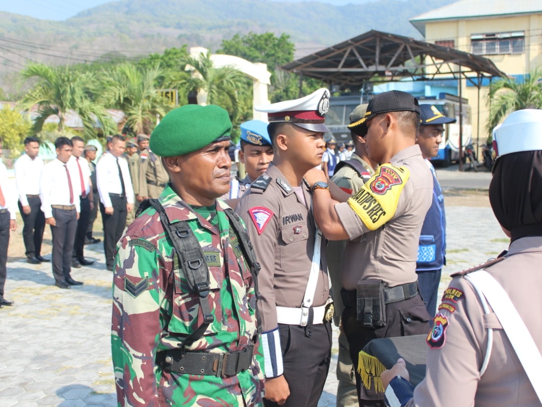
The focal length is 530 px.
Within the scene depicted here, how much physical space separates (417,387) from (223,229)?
911 mm

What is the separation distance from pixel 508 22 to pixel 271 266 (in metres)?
37.2

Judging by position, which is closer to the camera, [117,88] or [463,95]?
[117,88]

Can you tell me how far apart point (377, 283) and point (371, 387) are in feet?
1.91

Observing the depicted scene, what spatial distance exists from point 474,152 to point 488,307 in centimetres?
2680

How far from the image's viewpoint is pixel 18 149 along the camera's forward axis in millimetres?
20900

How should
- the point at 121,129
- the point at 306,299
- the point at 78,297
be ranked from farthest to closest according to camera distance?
the point at 121,129, the point at 78,297, the point at 306,299

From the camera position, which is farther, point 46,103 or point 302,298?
point 46,103

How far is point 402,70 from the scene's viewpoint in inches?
858

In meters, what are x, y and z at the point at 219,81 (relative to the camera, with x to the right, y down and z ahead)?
(-1.53, -3.65, 16.00)

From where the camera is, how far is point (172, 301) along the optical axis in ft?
6.03

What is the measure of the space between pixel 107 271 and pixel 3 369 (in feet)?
12.3

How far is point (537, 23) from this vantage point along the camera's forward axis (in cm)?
3345

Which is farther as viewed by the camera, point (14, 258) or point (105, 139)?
point (105, 139)

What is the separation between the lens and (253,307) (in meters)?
2.11

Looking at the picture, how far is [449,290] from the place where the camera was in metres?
1.47

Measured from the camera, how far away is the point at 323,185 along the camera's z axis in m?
2.63

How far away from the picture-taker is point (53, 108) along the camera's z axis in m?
12.3

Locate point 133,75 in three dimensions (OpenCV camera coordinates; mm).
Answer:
(-3347, -3128, 13043)

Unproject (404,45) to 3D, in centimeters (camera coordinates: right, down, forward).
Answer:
(539, -635, 2123)

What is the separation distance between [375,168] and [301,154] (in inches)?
41.9

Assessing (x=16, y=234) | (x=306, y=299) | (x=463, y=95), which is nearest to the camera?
(x=306, y=299)

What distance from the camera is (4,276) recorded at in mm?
6602
